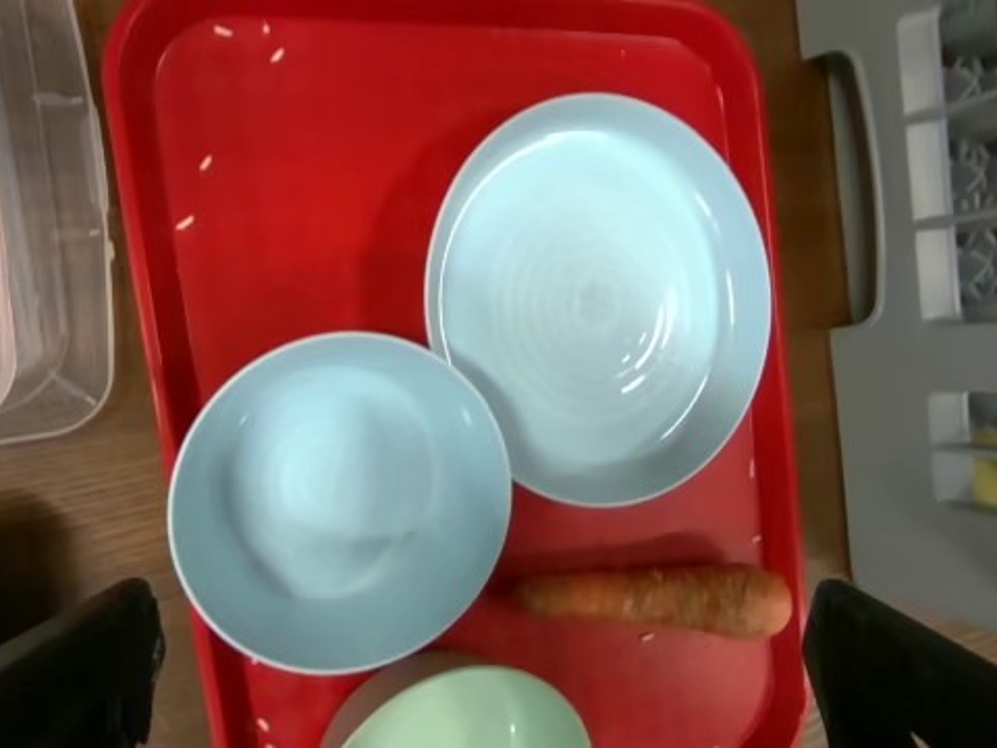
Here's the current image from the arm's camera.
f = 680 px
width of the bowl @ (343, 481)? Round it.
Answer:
12 cm
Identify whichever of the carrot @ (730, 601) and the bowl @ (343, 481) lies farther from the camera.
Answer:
I'd go with the carrot.
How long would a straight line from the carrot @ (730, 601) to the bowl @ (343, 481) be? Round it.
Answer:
They're about 19 cm apart.
